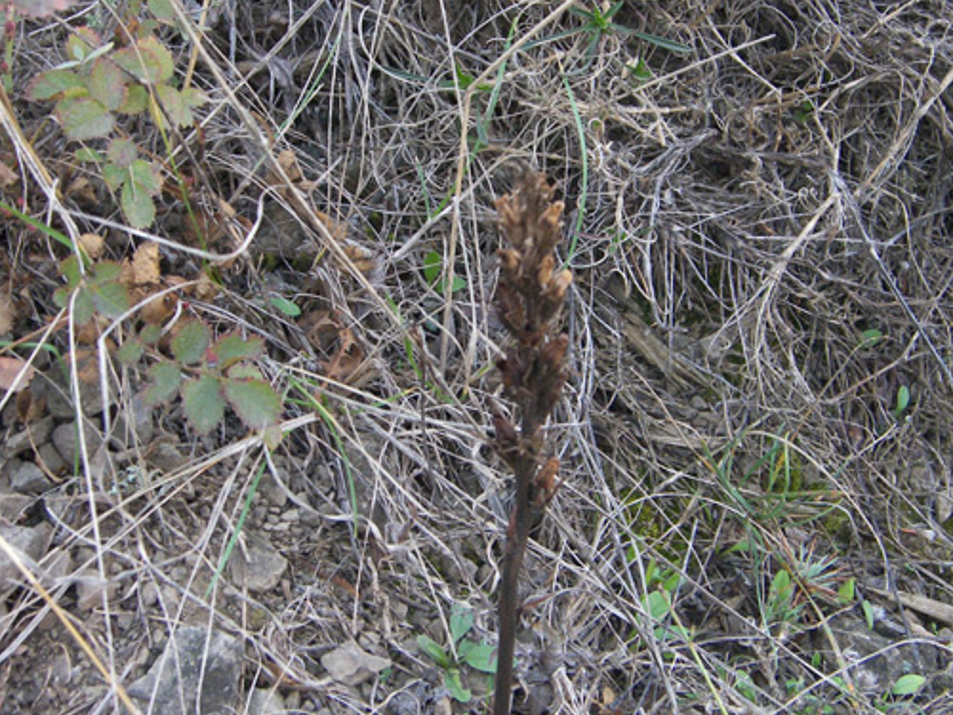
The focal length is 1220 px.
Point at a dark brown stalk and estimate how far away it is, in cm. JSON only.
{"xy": [532, 410], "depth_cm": 40.8}
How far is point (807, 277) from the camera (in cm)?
63.1
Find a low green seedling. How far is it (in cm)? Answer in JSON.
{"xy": [458, 653], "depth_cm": 52.0}
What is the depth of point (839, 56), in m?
0.64
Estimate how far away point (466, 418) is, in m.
0.57
